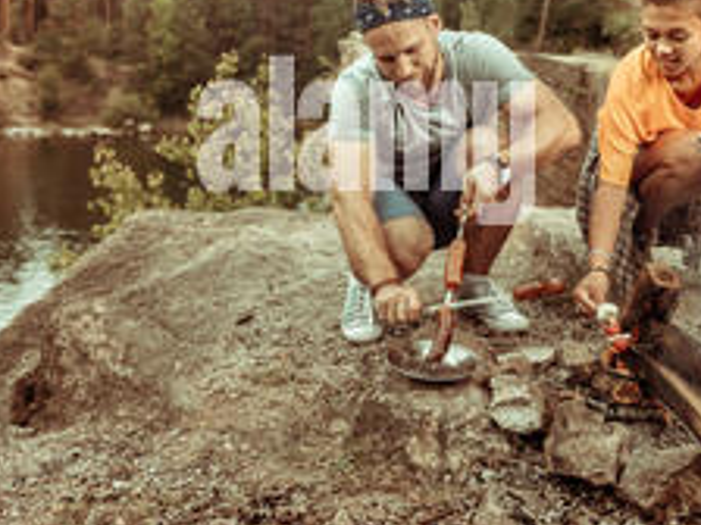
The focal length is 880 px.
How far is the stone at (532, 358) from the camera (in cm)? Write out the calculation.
Opposite edges: (512, 355), (556, 355)
Actual span ≈ 13.6 cm
Span in pixels = 556 − 512 = 44 px
Depth = focal length × actual span / span in pixels = 880 × 13.6 / 44 = 272.0 cm
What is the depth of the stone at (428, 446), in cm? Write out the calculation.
Opposite edges: (426, 415), (426, 471)
Actual span ≈ 15.0 cm
Span in pixels = 471 − 415 = 56 px
Depth = focal length × actual span / span in pixels = 880 × 15.0 / 56 = 235.7 cm
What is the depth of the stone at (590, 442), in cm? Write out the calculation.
Opposite edges: (546, 431), (624, 452)
Actual span ≈ 20.0 cm
Span in pixels = √((624 − 546)² + (452 − 431)²) = 81 px
Depth = focal length × actual span / span in pixels = 880 × 20.0 / 81 = 217.3 cm
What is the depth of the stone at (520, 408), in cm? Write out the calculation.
Opposite edges: (517, 374), (517, 435)
Actual span ≈ 16.8 cm
Span in pixels = 435 − 374 = 61 px
Depth = focal length × actual span / span in pixels = 880 × 16.8 / 61 = 242.4 cm
